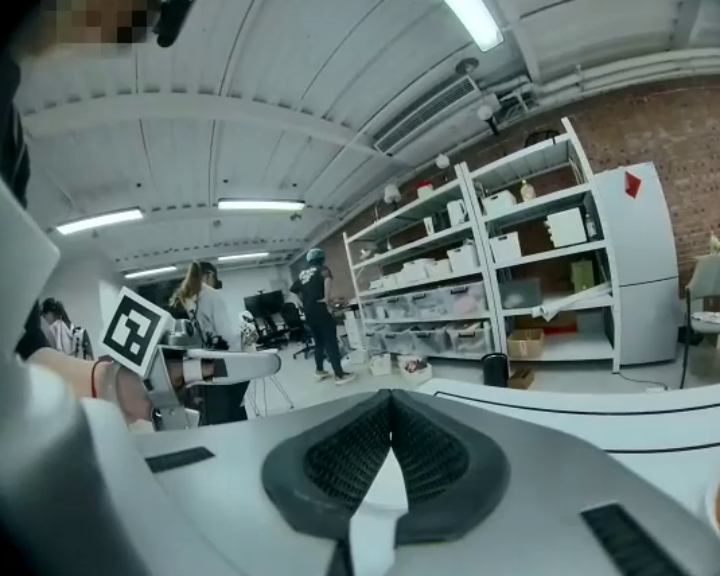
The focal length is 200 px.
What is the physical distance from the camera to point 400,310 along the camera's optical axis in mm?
2410

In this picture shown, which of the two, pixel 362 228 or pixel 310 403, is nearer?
pixel 310 403

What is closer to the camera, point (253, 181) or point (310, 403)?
point (310, 403)

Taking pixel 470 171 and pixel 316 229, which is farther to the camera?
pixel 316 229

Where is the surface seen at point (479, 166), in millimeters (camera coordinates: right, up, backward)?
(1355, 1454, -1912)

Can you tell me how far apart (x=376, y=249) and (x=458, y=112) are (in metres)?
1.910

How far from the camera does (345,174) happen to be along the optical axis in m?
2.949

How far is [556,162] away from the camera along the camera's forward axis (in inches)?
46.41

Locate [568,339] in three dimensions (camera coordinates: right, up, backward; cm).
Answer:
(186.9, -47.6, -123.4)

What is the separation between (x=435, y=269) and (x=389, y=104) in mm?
1724

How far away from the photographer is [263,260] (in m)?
5.787

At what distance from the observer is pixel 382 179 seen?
3111 millimetres

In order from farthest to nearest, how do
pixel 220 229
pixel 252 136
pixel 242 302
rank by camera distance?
1. pixel 242 302
2. pixel 220 229
3. pixel 252 136

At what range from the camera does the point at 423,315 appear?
7.033 feet

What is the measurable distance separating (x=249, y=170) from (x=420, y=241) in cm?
236.4

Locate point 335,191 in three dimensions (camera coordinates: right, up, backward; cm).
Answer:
(-46.2, 171.1, -345.8)

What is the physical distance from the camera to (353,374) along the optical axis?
249.5cm

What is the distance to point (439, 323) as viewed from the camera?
2189 mm

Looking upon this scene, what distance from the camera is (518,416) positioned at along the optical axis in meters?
0.222

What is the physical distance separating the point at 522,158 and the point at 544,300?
1225 millimetres

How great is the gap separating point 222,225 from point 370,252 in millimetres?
3054

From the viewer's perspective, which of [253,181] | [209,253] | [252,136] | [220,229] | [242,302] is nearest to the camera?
[252,136]

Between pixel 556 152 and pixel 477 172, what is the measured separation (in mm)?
736
